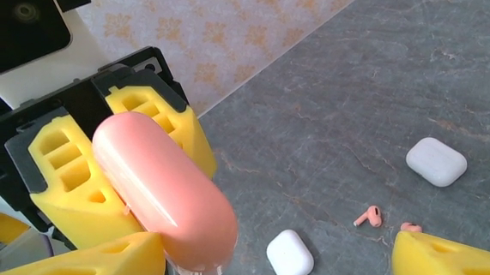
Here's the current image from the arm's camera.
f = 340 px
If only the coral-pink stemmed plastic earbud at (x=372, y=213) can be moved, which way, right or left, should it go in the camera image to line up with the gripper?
Left

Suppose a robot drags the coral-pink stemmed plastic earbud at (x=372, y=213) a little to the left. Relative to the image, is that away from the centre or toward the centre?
Toward the centre

